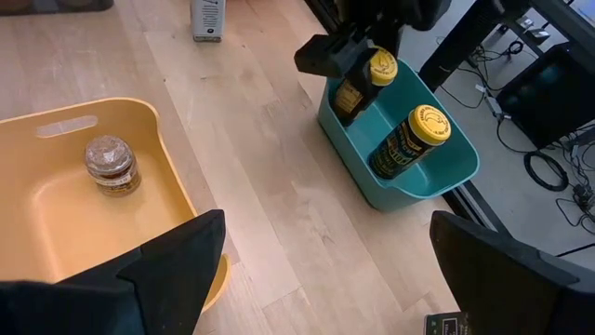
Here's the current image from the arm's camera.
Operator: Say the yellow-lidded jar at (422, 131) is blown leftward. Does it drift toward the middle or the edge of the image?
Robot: The middle
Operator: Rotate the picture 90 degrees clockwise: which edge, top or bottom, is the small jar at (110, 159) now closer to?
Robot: Top
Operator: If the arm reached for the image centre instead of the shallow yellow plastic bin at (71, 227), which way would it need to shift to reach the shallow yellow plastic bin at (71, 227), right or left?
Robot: Left
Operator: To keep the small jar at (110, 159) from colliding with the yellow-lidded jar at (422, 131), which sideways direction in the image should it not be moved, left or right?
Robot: Right
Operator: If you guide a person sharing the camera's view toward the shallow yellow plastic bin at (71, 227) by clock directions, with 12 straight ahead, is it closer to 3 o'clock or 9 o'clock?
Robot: 9 o'clock
